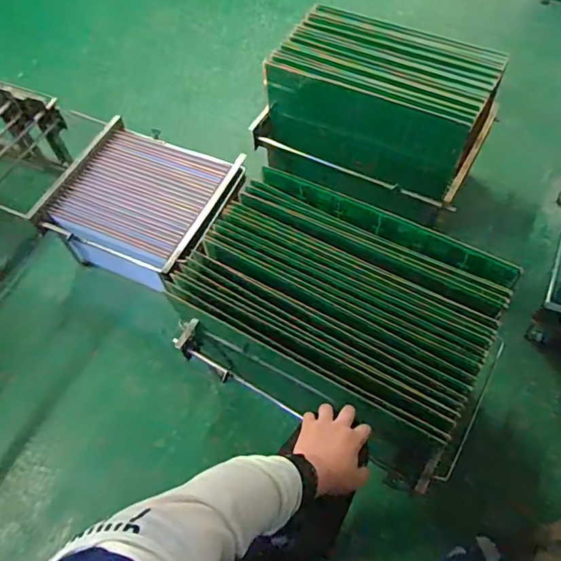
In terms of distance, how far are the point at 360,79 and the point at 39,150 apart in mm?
1060

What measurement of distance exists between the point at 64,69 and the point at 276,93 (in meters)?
1.182

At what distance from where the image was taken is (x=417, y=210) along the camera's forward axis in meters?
1.362

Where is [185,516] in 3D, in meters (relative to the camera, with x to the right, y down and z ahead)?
(-0.074, 0.183, 0.385)

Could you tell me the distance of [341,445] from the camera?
675 mm

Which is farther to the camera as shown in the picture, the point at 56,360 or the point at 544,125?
the point at 544,125

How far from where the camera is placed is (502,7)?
7.257 feet

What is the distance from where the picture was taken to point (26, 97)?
1.538 metres

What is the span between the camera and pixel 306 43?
1409mm

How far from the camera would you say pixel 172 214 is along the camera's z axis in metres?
1.558

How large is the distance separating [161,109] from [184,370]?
111.4cm

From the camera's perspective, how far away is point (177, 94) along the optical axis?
1.978 m

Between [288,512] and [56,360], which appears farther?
[56,360]

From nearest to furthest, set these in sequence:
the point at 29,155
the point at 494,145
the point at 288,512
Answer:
the point at 288,512 → the point at 29,155 → the point at 494,145

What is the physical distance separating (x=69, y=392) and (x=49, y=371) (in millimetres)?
105

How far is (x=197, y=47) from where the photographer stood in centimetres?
216.8

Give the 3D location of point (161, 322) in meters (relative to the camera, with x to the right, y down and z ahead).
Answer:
(-0.345, 0.121, 1.437)

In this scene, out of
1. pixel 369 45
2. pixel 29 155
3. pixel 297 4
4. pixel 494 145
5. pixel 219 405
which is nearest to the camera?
pixel 219 405

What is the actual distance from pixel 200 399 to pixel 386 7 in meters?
1.993

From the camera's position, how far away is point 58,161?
1.715 m

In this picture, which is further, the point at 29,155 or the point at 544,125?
the point at 544,125

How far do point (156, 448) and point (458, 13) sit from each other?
218.5 cm

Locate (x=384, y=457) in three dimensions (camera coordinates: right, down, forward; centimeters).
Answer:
(24.8, 42.1, 118.3)
